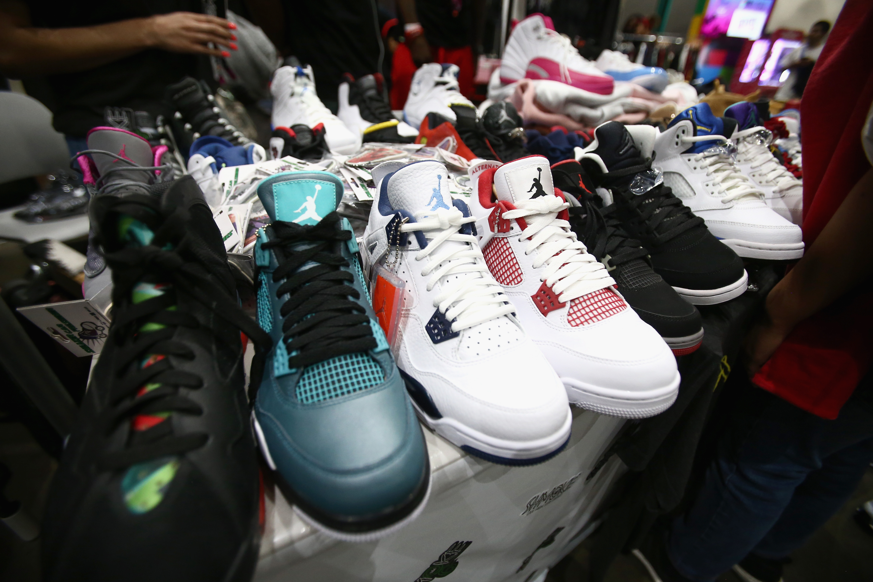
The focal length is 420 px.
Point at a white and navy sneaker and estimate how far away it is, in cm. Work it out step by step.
Location: (461, 325)
Endpoints: (385, 163), (526, 464)
Size in pixels = sqrt((526 - 385)**2 + (464 - 163)**2) = 332 px
Physical size ~ 25.0 cm
Distance = focal length * physical size / size in pixels = 420 * 25.0 / 332 = 31.6 cm
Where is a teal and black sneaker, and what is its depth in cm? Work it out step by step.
Location: (329, 371)
Endpoints: (287, 172), (366, 538)
Size in pixels = sqrt((366 - 287)**2 + (538 - 172)**2) = 374 px
Physical size ~ 23.7 cm
Distance = focal length * physical size / size in pixels = 420 * 23.7 / 374 = 26.6 cm
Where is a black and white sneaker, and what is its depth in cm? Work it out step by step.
Location: (627, 263)
Endpoints: (553, 165), (693, 350)
Size in pixels = sqrt((693 - 553)**2 + (350 - 165)**2) = 232 px
Physical size ~ 22.4 cm
Distance = focal length * physical size / size in pixels = 420 * 22.4 / 232 = 40.6 cm
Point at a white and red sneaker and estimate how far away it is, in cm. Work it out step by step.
Location: (566, 294)
Endpoints: (480, 163), (648, 414)
Size in pixels = sqrt((648 - 480)**2 + (414 - 163)**2) = 302 px
Physical size ~ 25.0 cm
Distance = focal length * physical size / size in pixels = 420 * 25.0 / 302 = 34.8 cm
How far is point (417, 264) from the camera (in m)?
0.34
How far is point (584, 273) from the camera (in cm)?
35.4
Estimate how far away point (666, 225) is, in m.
0.44
